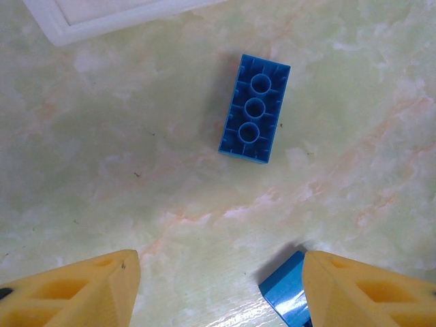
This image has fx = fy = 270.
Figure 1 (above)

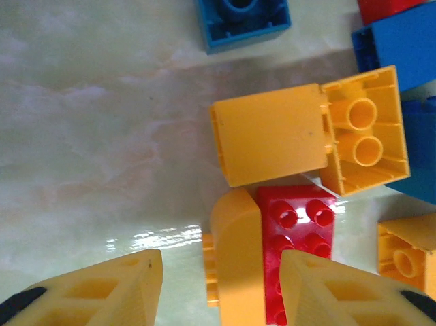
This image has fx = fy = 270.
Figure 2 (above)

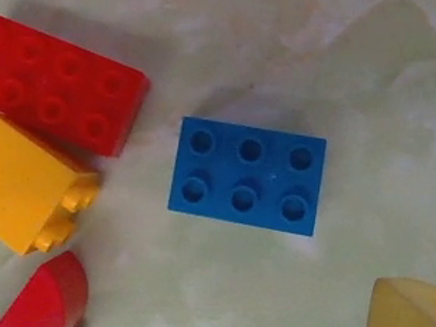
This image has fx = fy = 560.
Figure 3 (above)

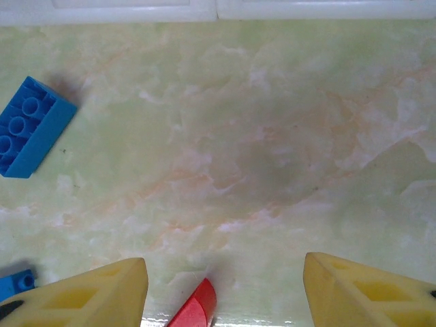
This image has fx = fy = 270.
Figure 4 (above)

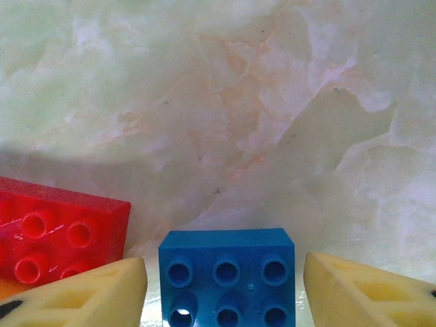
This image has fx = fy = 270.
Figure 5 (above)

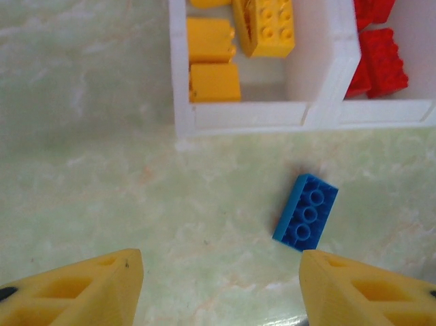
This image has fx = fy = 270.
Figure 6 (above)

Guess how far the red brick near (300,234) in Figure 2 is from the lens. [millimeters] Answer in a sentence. Seen from the camera, the red brick near (300,234) in Figure 2 lies at a depth of 121 mm.
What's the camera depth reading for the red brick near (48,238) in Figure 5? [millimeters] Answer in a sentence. Looking through the camera, the red brick near (48,238) in Figure 5 is about 92 mm away.
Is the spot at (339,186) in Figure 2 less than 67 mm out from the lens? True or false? false
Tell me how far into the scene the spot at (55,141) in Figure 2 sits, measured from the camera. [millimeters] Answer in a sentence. The distance between the lens and the spot at (55,141) in Figure 2 is 120 mm.
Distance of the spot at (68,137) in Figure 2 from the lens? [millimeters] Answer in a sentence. The spot at (68,137) in Figure 2 sits 120 mm from the camera.
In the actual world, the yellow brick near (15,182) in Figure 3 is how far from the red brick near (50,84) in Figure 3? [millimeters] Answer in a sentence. Measured in 3D, the distance from the yellow brick near (15,182) in Figure 3 to the red brick near (50,84) in Figure 3 is 36 mm.
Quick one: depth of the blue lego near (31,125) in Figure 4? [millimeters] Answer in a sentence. By my estimate, the blue lego near (31,125) in Figure 4 is 181 mm from the camera.
